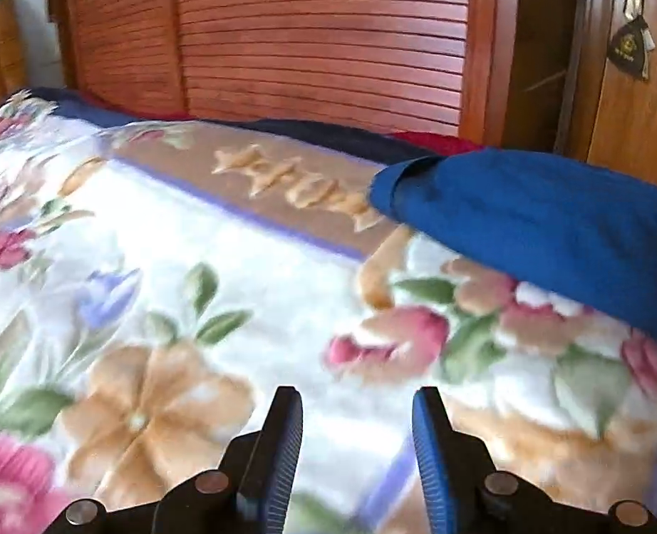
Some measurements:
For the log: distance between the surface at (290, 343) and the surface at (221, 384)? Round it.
They're about 2 in apart.
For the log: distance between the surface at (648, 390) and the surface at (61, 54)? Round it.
They're about 61 in apart.
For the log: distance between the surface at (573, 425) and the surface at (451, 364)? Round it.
They're about 3 in apart.
